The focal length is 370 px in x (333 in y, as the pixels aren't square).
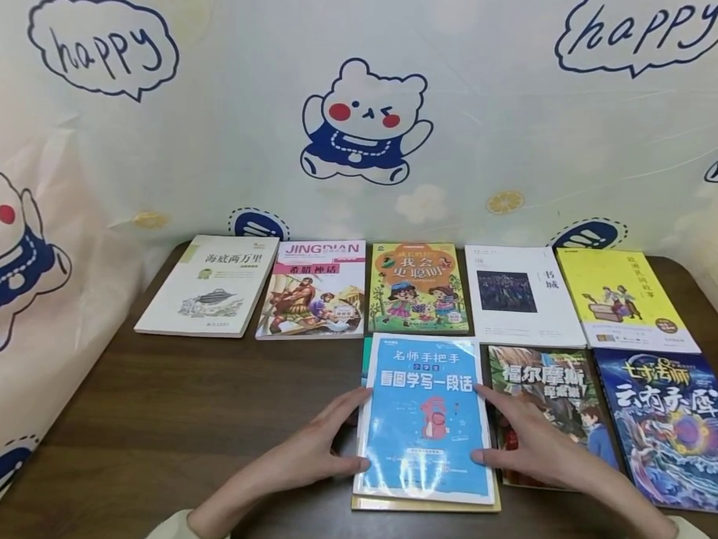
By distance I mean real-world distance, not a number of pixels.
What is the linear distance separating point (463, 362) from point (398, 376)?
9.5 centimetres

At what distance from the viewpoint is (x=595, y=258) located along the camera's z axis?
679mm

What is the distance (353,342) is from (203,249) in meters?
0.386

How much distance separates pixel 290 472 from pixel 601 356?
0.477m

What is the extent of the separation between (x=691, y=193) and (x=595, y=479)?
531 millimetres

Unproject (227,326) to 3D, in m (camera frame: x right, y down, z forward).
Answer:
(-0.207, 0.099, 0.602)

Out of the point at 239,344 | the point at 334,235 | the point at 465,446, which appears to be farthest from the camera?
the point at 334,235

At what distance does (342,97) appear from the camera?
0.492 meters

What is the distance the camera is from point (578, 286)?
24.80 inches

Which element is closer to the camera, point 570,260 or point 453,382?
point 453,382

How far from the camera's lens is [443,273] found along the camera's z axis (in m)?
0.670

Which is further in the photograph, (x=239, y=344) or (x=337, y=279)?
(x=337, y=279)

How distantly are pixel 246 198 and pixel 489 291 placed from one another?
0.481 m

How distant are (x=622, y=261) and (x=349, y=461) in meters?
0.629

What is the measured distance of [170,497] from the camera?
0.451 meters

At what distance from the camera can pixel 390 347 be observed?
1.768 ft

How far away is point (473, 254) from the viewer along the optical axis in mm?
713

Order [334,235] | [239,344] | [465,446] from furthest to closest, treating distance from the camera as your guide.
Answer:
[334,235] > [239,344] > [465,446]

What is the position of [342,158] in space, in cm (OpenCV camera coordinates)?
(-2.5, -19.2, 57.5)

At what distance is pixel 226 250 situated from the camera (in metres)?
0.745

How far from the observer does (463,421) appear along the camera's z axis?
17.96 inches

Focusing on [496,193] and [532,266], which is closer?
[496,193]

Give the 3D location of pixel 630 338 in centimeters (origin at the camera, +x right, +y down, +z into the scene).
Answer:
(43.2, 12.2, 55.3)
